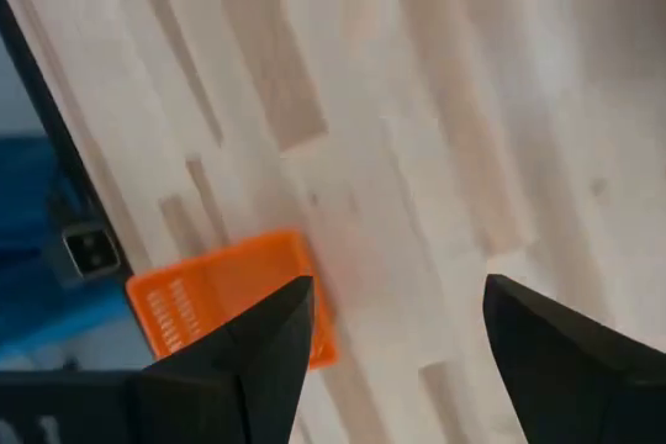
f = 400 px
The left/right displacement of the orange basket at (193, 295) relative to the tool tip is 17.7 centimeters left.
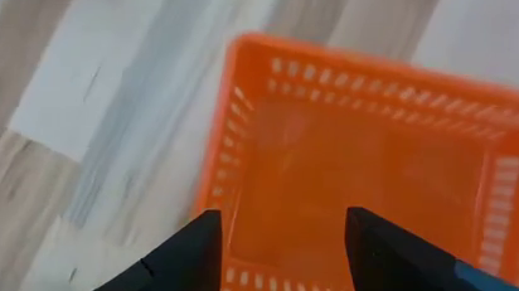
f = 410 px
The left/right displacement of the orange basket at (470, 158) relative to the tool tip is 10.8 centimeters right.
